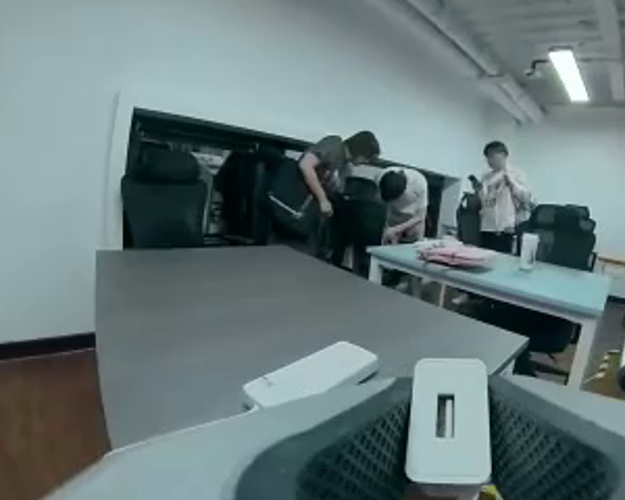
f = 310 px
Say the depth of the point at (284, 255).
Approx. 1.35 meters.
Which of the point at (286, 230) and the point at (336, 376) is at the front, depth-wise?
The point at (336, 376).
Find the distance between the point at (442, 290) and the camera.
Approx. 2.02 meters.
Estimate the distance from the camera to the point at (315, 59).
Approx. 2.07 meters.
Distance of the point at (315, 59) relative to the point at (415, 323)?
Approx. 2.05 meters.
